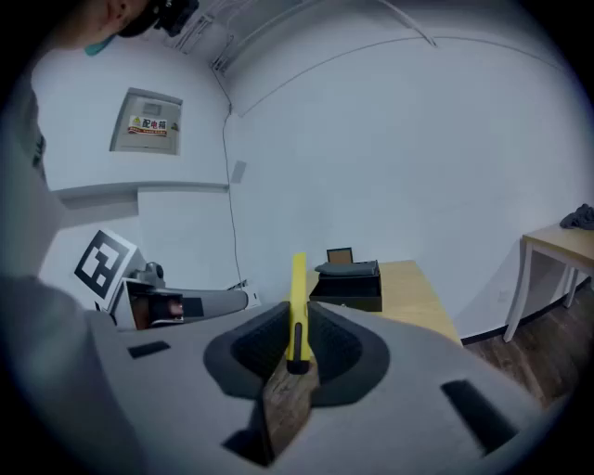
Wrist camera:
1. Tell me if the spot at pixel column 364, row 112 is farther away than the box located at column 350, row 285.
Yes
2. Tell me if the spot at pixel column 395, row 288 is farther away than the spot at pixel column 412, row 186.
No
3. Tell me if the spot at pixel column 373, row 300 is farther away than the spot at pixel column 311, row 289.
No
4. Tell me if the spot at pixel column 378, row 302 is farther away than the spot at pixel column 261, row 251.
No
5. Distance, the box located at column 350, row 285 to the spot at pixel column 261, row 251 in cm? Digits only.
78.7
